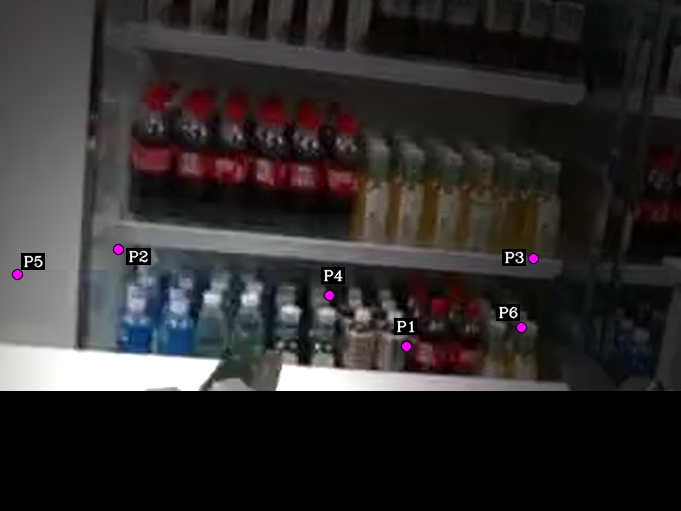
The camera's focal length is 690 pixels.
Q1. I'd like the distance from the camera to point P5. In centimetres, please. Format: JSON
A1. {"answer_cm": 190}

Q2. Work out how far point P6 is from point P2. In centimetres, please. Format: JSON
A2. {"answer_cm": 83}

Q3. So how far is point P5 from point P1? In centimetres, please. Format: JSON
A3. {"answer_cm": 111}

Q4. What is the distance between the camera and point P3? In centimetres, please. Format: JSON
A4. {"answer_cm": 140}

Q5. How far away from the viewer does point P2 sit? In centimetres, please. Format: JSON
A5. {"answer_cm": 135}

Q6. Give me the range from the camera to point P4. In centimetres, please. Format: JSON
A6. {"answer_cm": 152}

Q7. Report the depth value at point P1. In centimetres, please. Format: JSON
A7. {"answer_cm": 140}

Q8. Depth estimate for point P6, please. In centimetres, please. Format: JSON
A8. {"answer_cm": 144}

